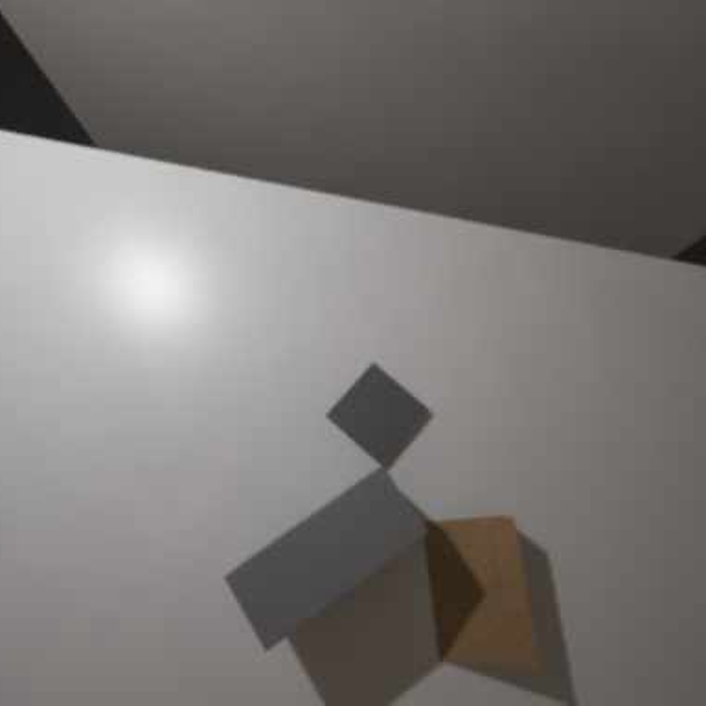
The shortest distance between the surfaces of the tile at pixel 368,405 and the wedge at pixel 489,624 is 0.052 meters.
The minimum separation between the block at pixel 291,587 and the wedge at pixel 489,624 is 0.006 meters.
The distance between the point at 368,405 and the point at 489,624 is 0.177 meters.
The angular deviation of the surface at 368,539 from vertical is 90°.
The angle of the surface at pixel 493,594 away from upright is 64°.
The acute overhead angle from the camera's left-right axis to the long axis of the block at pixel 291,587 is 35°.
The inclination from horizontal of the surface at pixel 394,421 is 0°.
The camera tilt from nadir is 15°.
